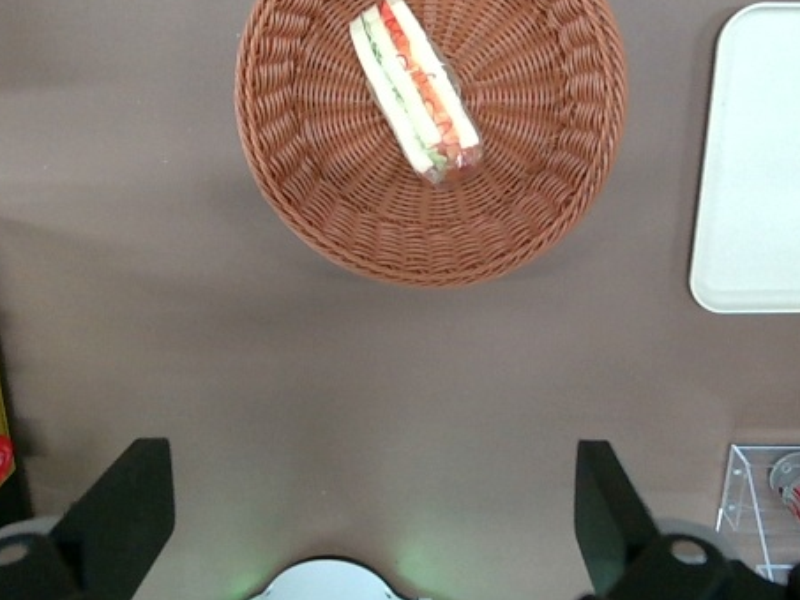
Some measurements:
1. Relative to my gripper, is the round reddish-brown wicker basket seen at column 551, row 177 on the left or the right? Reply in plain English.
With respect to the fingers, the round reddish-brown wicker basket seen at column 551, row 177 is located on the right.
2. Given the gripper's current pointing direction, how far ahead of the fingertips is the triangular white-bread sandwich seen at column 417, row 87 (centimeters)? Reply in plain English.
Looking down the gripper's axis, the fingertips are behind the triangular white-bread sandwich seen at column 417, row 87 by 32 centimeters.
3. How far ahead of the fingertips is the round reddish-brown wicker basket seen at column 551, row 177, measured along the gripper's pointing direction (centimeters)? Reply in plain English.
Only counting the approach direction, the round reddish-brown wicker basket seen at column 551, row 177 is forward of the fingertip plane by 40 centimeters.
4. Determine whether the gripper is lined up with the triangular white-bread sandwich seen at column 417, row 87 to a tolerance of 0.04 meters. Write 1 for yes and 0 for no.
0
